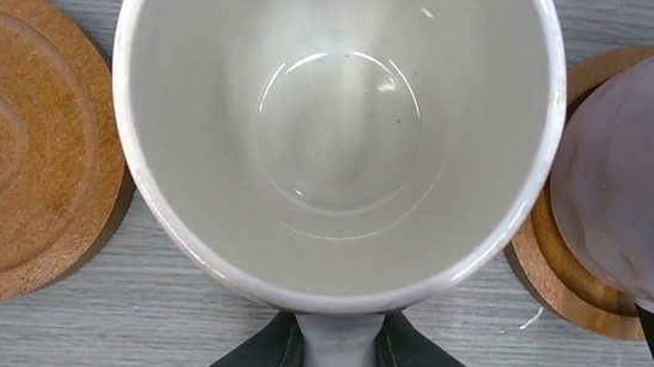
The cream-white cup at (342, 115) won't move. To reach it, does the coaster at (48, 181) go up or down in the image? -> up
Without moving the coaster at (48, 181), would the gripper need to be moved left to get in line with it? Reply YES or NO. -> YES
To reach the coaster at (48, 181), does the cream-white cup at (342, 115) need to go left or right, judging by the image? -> left
